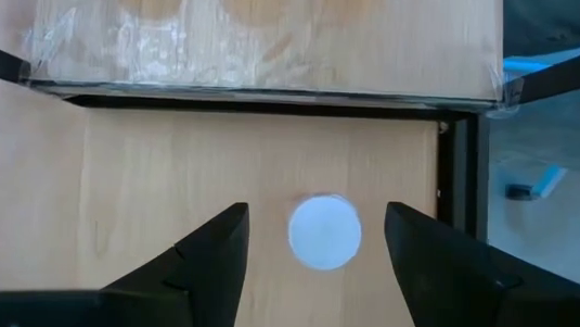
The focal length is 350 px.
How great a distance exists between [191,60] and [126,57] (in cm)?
2.7

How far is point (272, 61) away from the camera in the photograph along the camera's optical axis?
0.147 m

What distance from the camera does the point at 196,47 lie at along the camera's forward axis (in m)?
0.146

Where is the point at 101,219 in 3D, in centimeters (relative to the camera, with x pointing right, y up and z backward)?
(-10.0, -3.0, -18.4)

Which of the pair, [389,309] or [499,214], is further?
[499,214]

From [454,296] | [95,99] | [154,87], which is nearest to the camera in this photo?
[454,296]

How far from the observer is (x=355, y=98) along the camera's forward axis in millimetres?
148

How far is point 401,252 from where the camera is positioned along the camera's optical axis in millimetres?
87

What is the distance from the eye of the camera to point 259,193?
18.9 centimetres

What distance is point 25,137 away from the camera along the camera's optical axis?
0.183 meters

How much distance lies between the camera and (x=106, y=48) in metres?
0.143

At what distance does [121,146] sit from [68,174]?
0.104 ft

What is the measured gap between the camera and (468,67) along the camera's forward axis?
0.492 feet

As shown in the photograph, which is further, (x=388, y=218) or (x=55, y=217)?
(x=55, y=217)

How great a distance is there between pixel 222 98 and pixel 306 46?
4.2cm

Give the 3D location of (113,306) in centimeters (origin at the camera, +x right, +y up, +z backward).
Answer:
(-1.9, -1.5, -3.7)

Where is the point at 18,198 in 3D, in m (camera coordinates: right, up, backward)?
(-0.144, -0.018, -0.182)

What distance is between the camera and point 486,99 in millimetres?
149

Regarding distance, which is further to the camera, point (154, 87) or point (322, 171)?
point (322, 171)

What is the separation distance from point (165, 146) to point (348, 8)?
115 millimetres

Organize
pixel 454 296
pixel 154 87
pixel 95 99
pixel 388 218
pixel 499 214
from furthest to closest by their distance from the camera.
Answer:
1. pixel 499 214
2. pixel 95 99
3. pixel 154 87
4. pixel 388 218
5. pixel 454 296

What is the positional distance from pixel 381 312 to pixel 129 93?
0.547ft
